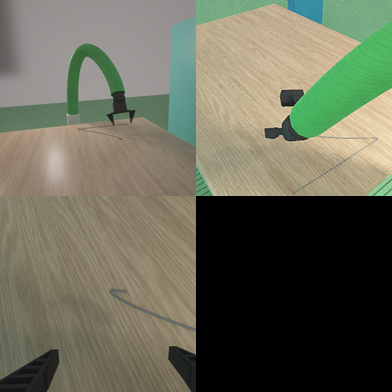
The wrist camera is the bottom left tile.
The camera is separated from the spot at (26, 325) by 18.3 cm.
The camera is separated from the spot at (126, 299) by 17.2 cm.
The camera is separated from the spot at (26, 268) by 21.9 cm.
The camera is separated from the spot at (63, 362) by 15.8 cm.
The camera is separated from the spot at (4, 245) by 24.6 cm.
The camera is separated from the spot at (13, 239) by 24.8 cm.
